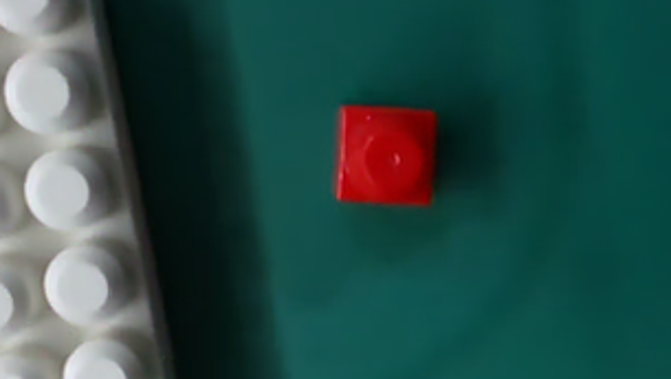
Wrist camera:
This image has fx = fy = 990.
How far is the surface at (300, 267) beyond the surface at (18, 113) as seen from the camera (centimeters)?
About 4.9 centimetres.
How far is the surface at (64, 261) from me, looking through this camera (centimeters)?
About 32.0 centimetres.
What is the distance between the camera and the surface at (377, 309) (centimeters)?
About 36.5 centimetres.
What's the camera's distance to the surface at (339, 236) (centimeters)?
About 36.2 centimetres.
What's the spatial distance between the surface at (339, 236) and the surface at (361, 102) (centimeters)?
About 4.9 centimetres.
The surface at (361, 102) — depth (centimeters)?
About 35.7 centimetres.
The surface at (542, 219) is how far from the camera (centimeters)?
About 36.3 centimetres.
